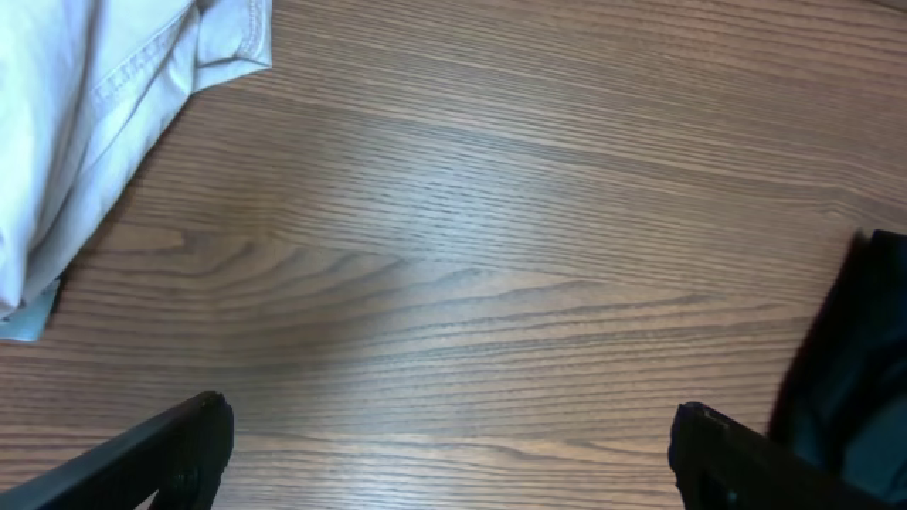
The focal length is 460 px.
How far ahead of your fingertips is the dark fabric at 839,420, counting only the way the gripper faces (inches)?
approx. 8.0 in
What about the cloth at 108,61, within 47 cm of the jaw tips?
yes
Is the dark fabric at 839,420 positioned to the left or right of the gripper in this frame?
right
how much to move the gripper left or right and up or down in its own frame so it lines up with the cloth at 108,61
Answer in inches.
left: 6.1 in and up: 2.4 in
